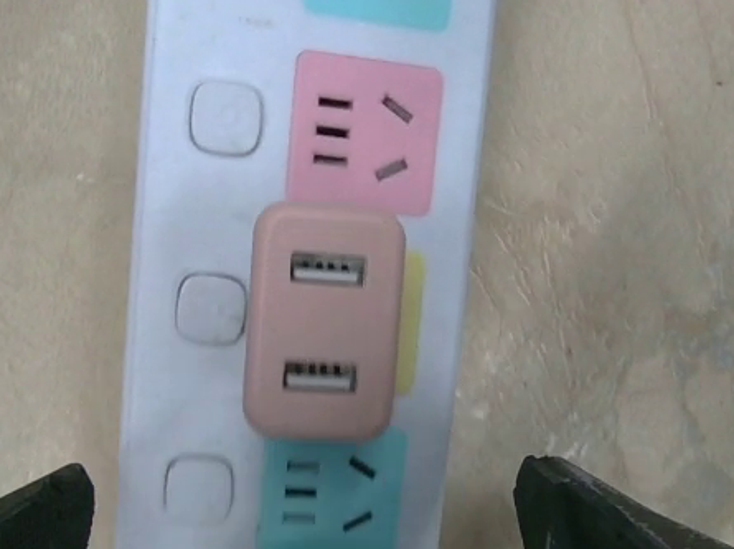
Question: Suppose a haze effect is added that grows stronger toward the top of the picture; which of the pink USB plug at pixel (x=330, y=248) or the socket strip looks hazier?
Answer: The socket strip.

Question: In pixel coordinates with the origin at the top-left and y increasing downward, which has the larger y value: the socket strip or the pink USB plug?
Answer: The pink USB plug.

